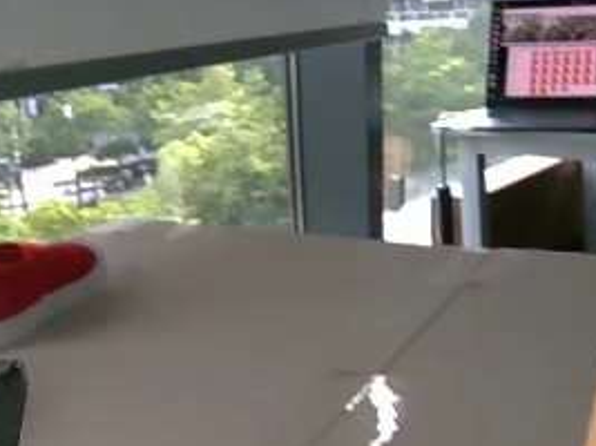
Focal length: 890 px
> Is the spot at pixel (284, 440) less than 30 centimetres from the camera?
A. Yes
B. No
B.
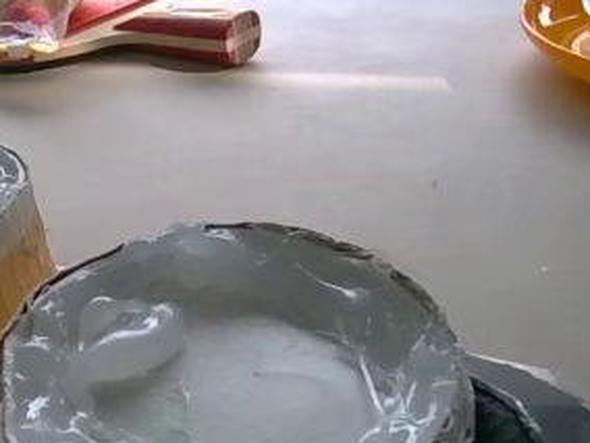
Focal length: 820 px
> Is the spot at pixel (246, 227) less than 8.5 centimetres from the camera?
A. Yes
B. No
B.
